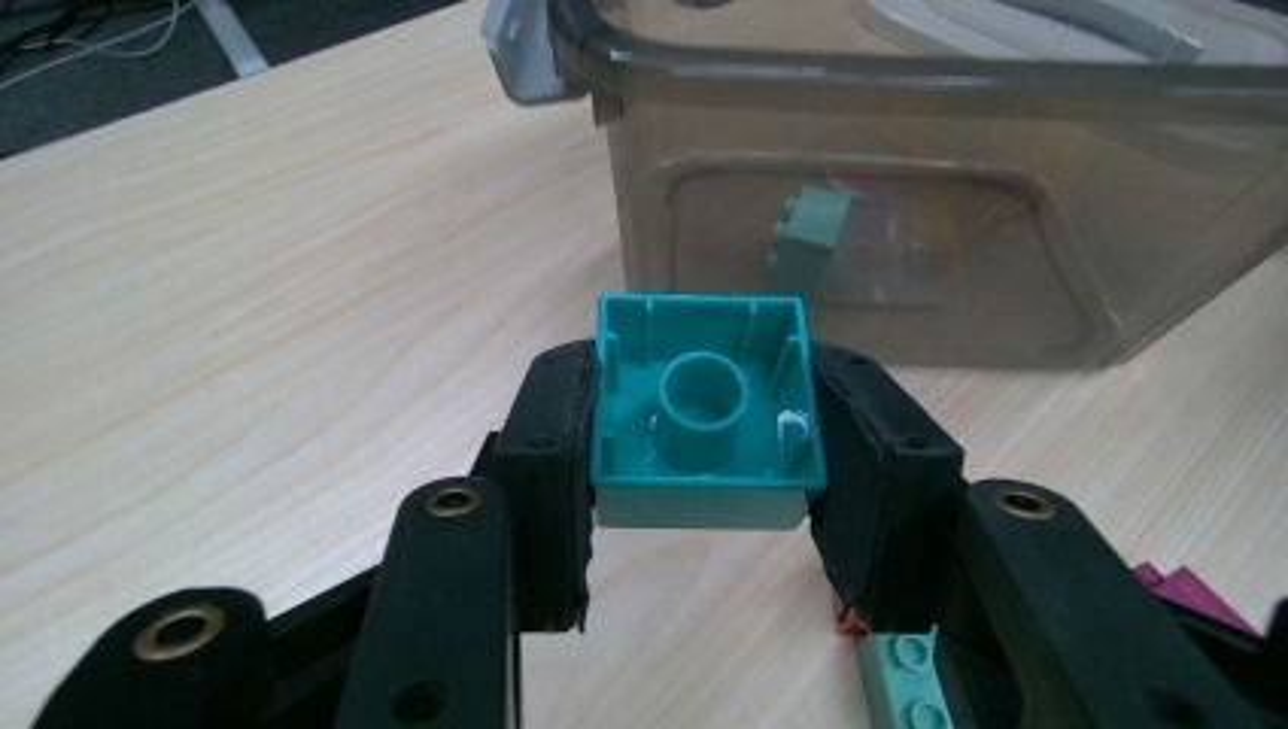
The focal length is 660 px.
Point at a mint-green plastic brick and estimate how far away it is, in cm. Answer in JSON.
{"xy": [703, 432], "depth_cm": 9.1}
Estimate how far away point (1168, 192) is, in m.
0.17
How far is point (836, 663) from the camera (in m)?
0.19
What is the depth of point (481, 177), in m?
0.32
